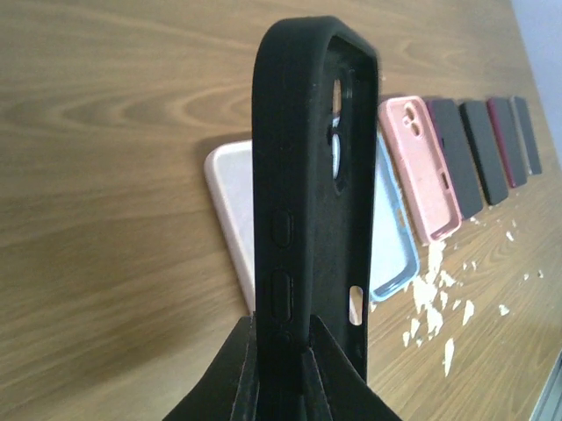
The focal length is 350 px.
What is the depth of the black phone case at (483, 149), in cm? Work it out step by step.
True size ≈ 14.6 cm
Endpoints: (470, 101), (499, 202)
Apparent size = √((499 - 470)² + (202 - 101)²) = 105 px
Depth = focal length × true size / apparent size = 350 × 14.6 / 105 = 48.7 cm
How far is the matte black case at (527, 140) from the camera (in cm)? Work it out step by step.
True size ≈ 14.6 cm
Endpoints: (517, 97), (536, 174)
Apparent size = √((536 - 517)² + (174 - 97)²) = 79 px
Depth = focal length × true size / apparent size = 350 × 14.6 / 79 = 64.7 cm
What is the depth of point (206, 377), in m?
0.062
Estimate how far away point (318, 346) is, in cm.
7.3
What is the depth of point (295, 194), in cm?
6.2
